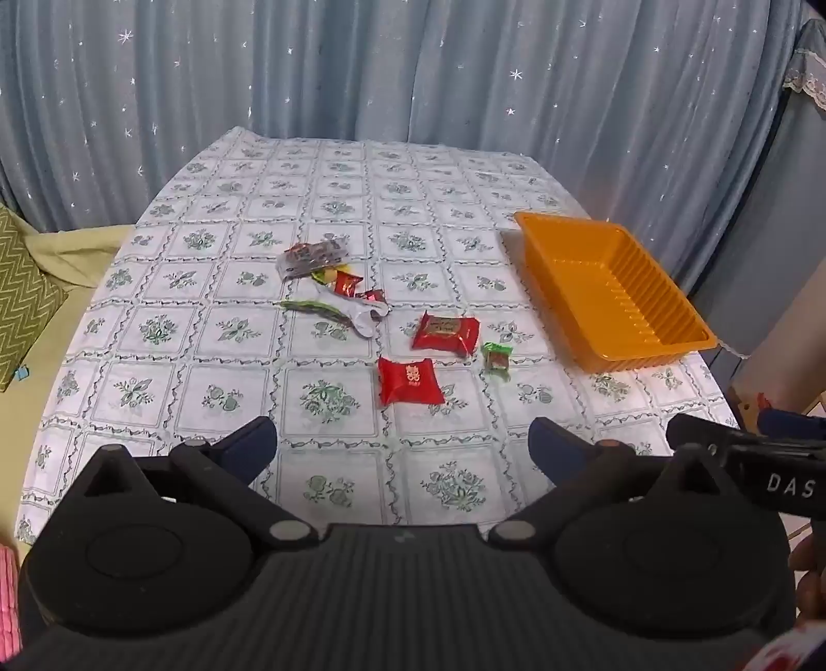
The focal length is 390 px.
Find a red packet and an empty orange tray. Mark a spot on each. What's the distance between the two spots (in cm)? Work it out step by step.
Red packet: at (410, 381), depth ~ 33.8 cm
Empty orange tray: at (666, 355), depth ~ 38.4 cm
Gap in the image plane ~ 30.9 cm
Depth gap = 38.4 - 33.8 = 4.6 cm
Distance = sqrt(gap in the image plane**2 + depth gap**2) = sqrt(30.9**2 + 4.6**2) = 31.2 cm
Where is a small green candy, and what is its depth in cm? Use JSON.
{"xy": [496, 355], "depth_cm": 38.8}
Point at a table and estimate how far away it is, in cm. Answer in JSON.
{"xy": [361, 196], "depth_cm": 61.6}
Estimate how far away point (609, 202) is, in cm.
100.9
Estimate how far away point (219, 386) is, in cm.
33.6
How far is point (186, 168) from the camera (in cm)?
65.3
